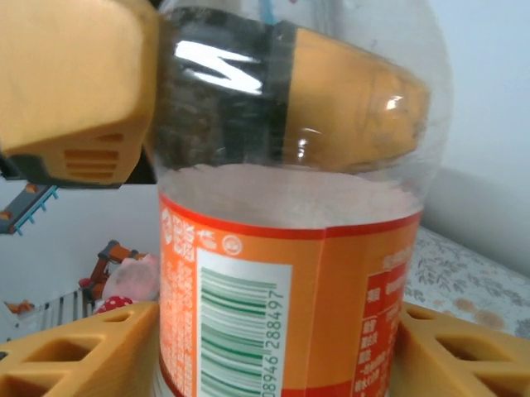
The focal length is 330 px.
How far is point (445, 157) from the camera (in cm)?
69.4
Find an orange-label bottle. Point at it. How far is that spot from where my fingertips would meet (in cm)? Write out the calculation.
Where the fingertips would meet: pixel (267, 316), depth ≈ 9.4 cm
Orange-label bottle: pixel (273, 312), depth ≈ 5.7 cm
Ahead = object depth − fingertip depth = 5.7 − 9.4 = -3.7 cm
Right of the fingertips ≈ 0.1 cm
Down from the fingertips ≈ -1.4 cm
Straight-line distance = √(ahead² + right² + down²) = √((-3.7)² + 0.1² + (-1.4)²) = 4.0 cm
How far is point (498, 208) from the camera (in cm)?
62.6
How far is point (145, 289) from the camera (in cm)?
64.3
